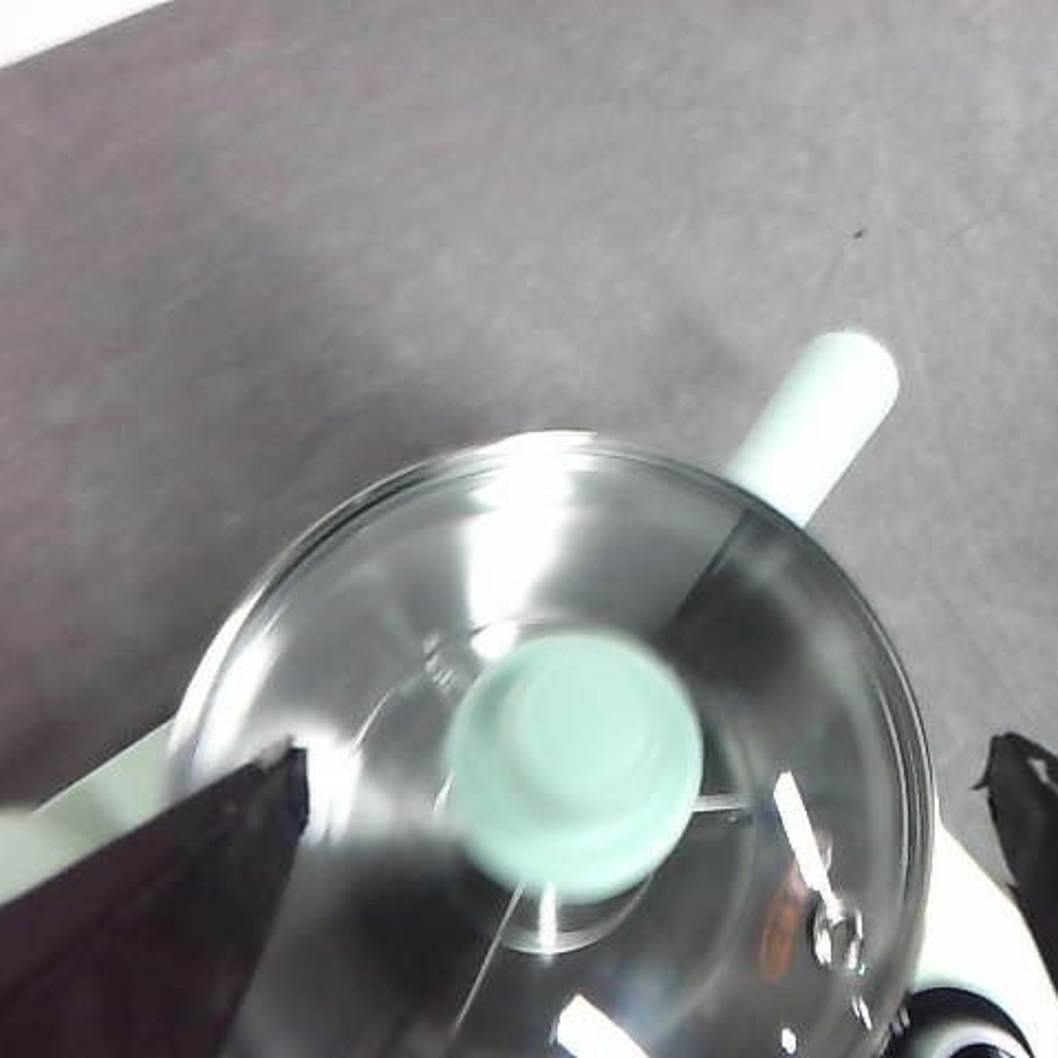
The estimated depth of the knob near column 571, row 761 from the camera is 17.0 cm.
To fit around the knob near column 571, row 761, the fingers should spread 4.9 cm.
